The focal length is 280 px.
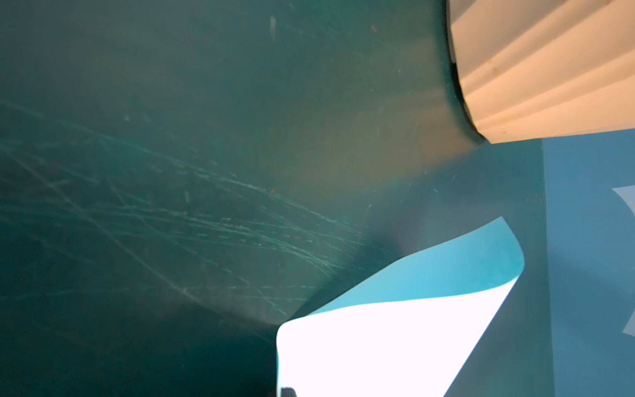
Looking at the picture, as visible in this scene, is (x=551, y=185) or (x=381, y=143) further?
(x=551, y=185)

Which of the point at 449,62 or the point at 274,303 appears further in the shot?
the point at 449,62

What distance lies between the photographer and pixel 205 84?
3.37 inches

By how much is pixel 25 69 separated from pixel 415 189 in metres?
0.171

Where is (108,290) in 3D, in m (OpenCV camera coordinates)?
(-0.051, 0.021, 0.060)

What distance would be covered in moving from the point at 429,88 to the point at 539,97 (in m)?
0.072

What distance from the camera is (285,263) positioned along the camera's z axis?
10.0cm

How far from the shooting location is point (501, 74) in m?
0.209

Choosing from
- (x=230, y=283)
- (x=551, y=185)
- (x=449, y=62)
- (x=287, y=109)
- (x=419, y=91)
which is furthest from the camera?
(x=551, y=185)

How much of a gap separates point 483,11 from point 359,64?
0.356ft

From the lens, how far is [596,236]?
0.475 m

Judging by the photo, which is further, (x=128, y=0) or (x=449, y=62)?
(x=449, y=62)

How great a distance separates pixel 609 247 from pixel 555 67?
0.424m

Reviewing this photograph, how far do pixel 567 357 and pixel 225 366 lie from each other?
556 mm

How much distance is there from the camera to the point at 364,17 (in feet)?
0.493

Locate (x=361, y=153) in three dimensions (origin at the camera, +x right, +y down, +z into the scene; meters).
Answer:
(0.020, -0.019, 0.140)

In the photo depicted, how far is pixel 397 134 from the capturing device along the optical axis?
0.542 feet

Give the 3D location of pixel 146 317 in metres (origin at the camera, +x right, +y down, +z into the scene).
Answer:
(-0.045, 0.029, 0.066)

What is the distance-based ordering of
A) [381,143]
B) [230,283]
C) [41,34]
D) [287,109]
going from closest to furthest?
[41,34] < [230,283] < [287,109] < [381,143]

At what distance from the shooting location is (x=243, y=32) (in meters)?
0.098

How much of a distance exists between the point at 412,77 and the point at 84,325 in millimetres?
191

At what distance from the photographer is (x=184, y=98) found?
0.080 m

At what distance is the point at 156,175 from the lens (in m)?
0.072
